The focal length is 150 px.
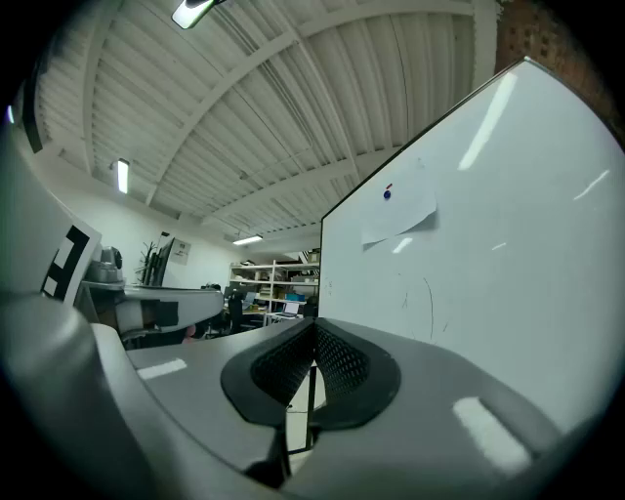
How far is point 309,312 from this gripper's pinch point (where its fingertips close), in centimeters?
249.9

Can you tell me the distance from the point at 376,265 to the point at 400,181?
11.64 inches

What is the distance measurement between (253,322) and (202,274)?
75.98 inches

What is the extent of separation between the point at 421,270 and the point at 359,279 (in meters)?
0.24

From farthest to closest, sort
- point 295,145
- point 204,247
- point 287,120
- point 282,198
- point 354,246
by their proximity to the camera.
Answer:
point 204,247 → point 282,198 → point 295,145 → point 287,120 → point 354,246

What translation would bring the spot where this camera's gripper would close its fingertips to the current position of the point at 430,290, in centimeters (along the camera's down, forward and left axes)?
(5.7, 19.1, -29.1)

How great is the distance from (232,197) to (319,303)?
2732 millimetres

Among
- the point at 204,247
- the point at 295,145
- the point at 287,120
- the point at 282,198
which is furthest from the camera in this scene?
the point at 204,247

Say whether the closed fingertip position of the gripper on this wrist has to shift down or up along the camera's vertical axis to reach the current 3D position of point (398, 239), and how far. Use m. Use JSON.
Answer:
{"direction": "up", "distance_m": 0.071}

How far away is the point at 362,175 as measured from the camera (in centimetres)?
187.7

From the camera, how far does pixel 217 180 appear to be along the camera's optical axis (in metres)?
2.11

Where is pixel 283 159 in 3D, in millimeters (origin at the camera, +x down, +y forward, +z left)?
(-1159, 1790, 409)

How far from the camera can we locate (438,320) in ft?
0.85

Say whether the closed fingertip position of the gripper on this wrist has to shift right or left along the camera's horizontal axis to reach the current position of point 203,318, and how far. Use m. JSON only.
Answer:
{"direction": "left", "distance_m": 0.097}

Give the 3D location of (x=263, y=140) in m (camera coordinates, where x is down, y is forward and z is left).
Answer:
(-1.279, 1.501, 0.616)

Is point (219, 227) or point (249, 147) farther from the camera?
point (219, 227)

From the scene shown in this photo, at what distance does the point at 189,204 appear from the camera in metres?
2.75

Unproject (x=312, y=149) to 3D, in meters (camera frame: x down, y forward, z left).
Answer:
(-1.196, 1.641, 0.027)

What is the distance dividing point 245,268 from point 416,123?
426.9 cm

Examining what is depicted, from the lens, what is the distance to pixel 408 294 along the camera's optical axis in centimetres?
34.9

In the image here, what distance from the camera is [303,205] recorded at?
9.226ft

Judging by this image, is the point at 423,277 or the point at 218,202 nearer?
the point at 423,277

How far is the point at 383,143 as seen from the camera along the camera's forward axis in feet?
4.76

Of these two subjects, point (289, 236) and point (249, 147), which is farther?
point (289, 236)

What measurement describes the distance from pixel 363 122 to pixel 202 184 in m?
2.71

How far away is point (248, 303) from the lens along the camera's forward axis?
291.0 cm

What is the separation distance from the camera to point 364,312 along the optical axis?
1.583 ft
